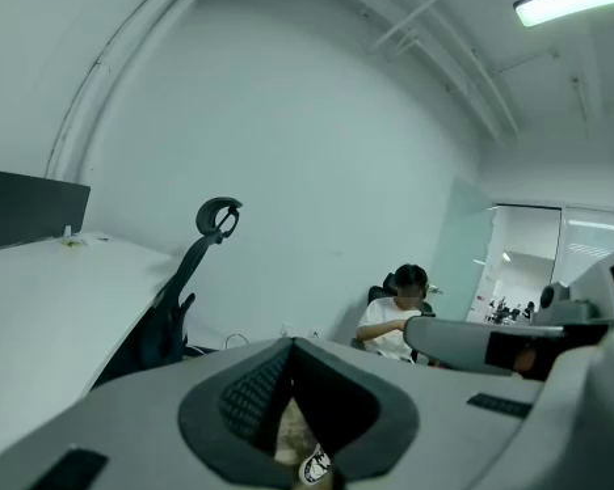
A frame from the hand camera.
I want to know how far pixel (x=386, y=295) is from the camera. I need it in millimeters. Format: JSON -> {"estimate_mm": 1442}
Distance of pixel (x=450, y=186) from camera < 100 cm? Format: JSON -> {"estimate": false}
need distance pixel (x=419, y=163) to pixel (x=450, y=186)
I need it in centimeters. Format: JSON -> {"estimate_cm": 56.5}
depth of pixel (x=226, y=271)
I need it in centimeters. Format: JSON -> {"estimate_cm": 120.1}
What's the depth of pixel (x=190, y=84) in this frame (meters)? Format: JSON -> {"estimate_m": 0.872}
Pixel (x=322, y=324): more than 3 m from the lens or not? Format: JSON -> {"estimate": false}
